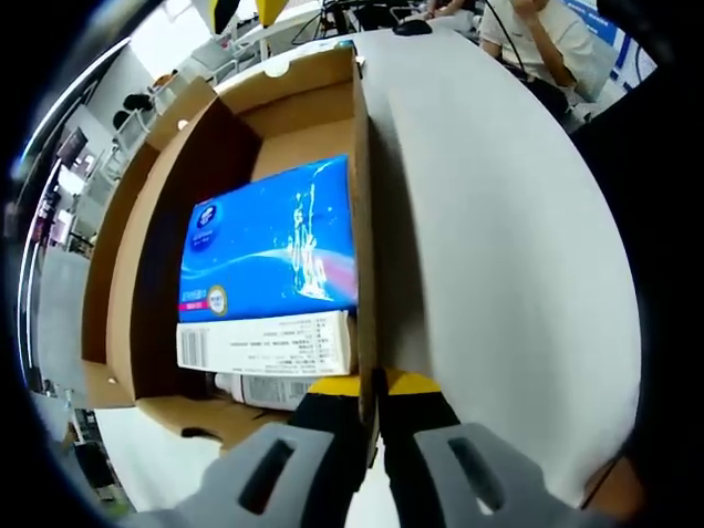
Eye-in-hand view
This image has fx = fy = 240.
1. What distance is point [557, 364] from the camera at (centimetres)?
Approximately 11.3 cm.
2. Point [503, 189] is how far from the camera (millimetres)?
Its depth is about 167 mm.
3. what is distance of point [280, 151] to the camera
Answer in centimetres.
23.8 cm, roughly.
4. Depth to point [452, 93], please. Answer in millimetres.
Somewhere near 221 mm.
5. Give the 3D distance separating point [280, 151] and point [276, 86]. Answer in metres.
They're about 0.078 m apart.
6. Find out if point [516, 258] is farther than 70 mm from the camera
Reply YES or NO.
YES
